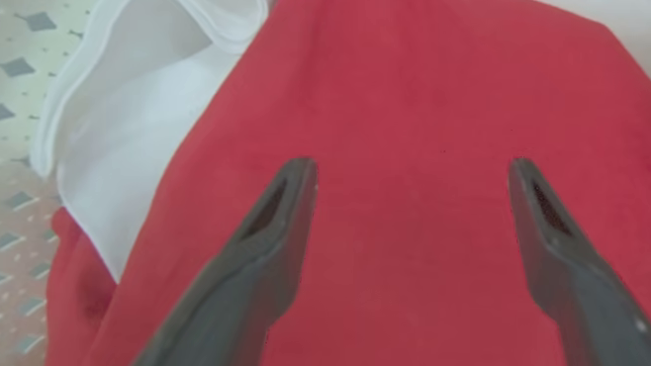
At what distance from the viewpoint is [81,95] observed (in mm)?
152

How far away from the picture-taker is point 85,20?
139 mm

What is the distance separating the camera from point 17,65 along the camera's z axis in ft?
0.428

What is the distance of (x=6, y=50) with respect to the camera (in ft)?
0.413

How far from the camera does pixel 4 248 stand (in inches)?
6.15

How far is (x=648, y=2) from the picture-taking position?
16.4 cm

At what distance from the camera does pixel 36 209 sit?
0.529ft

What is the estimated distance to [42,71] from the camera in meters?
0.137

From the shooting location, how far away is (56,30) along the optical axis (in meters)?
0.134

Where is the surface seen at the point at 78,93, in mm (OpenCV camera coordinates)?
(-71, -26, 151)
